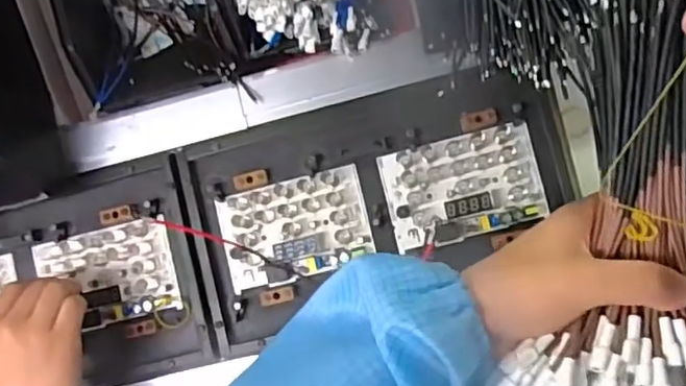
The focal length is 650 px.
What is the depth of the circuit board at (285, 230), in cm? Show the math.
Edge pixels: (224, 248), (366, 211)
Real size ≈ 13.4 cm
Size in the image = √((366 − 224)² + (248 − 211)²) = 147 px
Distance from the camera = focal length × real size ÷ size in the image = 650 × 13.4 ÷ 147 = 59.3 cm
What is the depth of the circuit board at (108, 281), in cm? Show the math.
Edge pixels: (35, 273), (170, 244)
Real size ≈ 13.0 cm
Size in the image = √((170 − 35)² + (273 − 244)²) = 138 px
Distance from the camera = focal length × real size ÷ size in the image = 650 × 13.0 ÷ 138 = 61.2 cm
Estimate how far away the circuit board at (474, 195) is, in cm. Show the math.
Edge pixels: (387, 207), (537, 165)
Real size ≈ 13.8 cm
Size in the image = √((537 − 387)² + (207 − 165)²) = 156 px
Distance from the camera = focal length × real size ÷ size in the image = 650 × 13.8 ÷ 156 = 57.5 cm
